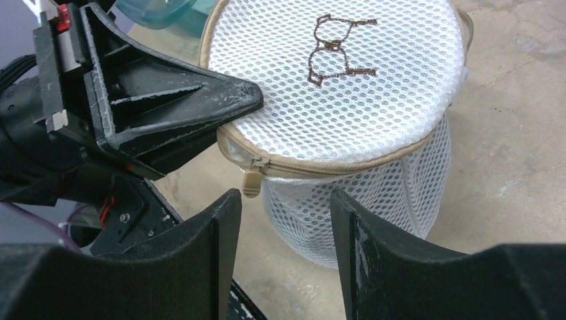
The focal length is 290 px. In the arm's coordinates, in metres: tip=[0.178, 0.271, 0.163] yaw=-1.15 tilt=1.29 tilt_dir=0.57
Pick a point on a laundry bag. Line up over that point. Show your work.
Laundry bag: at (354, 63)
Where the gripper would land: (314, 208)
Gap right in the image: about 0.040 m
Gap up in the image: about 0.079 m
Image right, in the arm's axes = (cos(yaw), sin(yaw)) = (cos(-1.15), sin(-1.15)) = (0.408, -0.913)
Image up, in the arm's axes = (-sin(yaw), cos(yaw)) = (0.913, 0.408)
Move = gap right * image right + gap up * image up = 0.040 * (0.408, -0.913) + 0.079 * (0.913, 0.408) = (0.088, -0.004) m
Goal = tip + move = (0.178, 0.271) + (0.088, -0.004) = (0.266, 0.267) m
Length of the move = sqrt(0.088^2 + (-0.004)^2) = 0.088 m
Already lined up (within 0.02 m)? 0.088 >= 0.02, so no
